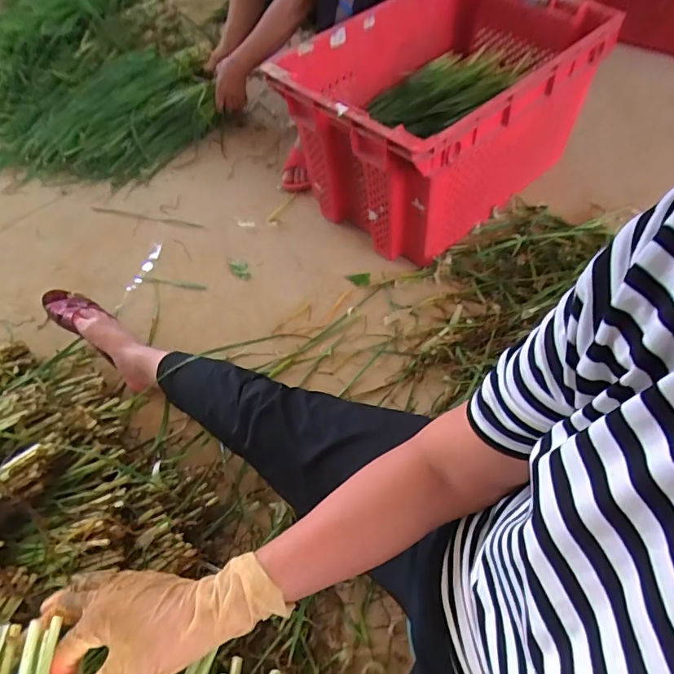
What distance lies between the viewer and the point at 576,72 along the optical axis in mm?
951

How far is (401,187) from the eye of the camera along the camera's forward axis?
871 mm

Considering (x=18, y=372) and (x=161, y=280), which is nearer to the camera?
(x=18, y=372)

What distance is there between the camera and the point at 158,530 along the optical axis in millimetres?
621

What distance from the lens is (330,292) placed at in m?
1.003

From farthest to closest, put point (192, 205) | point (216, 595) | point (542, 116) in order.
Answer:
point (192, 205) → point (542, 116) → point (216, 595)

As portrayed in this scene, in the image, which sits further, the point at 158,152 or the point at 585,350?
the point at 158,152

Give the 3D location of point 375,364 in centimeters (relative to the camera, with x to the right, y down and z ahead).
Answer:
(7.5, 5.6, 88.1)

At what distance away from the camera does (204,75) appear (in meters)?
1.341

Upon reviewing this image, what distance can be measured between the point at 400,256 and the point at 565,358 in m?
0.807

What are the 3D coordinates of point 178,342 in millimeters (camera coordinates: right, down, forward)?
(-322, 16, 974)

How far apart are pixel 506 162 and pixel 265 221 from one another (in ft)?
1.800

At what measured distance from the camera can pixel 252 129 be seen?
4.575 ft

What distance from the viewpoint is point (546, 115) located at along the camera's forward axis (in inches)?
38.77

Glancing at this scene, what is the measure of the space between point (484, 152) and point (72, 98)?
1044 mm

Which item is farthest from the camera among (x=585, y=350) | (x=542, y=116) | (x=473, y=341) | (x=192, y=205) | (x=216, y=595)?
(x=192, y=205)

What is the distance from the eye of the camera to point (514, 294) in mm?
913

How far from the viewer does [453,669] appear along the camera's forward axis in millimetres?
333

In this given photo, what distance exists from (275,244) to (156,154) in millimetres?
478

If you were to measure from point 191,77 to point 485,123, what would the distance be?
3.003 ft

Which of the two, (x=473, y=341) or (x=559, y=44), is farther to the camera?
(x=559, y=44)

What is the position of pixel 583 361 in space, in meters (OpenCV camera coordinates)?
(0.126, 0.013, 0.229)

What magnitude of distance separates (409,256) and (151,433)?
636 mm
